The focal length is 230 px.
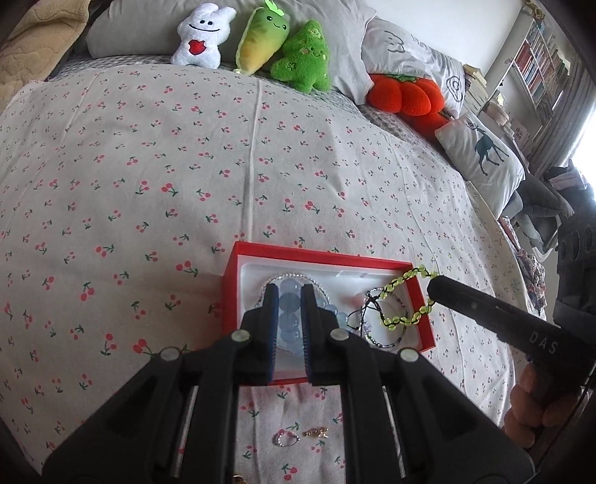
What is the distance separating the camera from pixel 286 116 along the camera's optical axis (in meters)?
0.33

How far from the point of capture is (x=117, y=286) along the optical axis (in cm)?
13.9

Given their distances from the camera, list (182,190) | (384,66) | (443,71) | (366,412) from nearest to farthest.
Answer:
1. (366,412)
2. (182,190)
3. (384,66)
4. (443,71)

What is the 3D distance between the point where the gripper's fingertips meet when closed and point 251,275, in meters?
0.04

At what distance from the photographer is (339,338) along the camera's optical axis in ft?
0.24

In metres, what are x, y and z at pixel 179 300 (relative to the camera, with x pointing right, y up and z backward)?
(-0.083, -0.051, -0.157)

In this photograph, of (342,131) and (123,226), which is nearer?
(123,226)

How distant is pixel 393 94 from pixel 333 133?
19.24 inches

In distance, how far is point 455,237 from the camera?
1.285ft

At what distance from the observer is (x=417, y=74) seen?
620 millimetres

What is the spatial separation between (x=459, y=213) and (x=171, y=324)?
1.980 feet

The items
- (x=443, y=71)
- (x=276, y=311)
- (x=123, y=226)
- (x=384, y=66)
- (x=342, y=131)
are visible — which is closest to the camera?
(x=276, y=311)

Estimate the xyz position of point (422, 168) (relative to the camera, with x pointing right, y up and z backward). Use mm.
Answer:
(314, 152, -453)

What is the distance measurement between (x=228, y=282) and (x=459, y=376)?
0.33 m

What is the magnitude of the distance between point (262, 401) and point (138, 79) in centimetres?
43.3

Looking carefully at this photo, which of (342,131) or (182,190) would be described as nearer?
(182,190)

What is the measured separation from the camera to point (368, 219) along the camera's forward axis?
11.41 inches

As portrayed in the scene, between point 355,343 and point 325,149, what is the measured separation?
0.31m

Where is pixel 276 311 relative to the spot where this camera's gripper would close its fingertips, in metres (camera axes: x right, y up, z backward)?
(-0.005, 0.001, 0.033)

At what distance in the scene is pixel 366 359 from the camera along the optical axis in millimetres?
62

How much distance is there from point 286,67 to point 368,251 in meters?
0.45

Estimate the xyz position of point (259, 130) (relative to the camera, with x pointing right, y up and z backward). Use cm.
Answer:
(-4.0, 14.8, -30.0)

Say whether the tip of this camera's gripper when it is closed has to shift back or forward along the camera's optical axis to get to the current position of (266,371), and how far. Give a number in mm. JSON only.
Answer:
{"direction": "back", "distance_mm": 68}

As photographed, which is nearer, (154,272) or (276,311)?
(276,311)

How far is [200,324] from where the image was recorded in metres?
0.15

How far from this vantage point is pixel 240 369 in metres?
0.06

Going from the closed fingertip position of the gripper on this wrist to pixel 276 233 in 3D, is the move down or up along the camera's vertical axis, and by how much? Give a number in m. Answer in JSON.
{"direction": "up", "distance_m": 0.035}
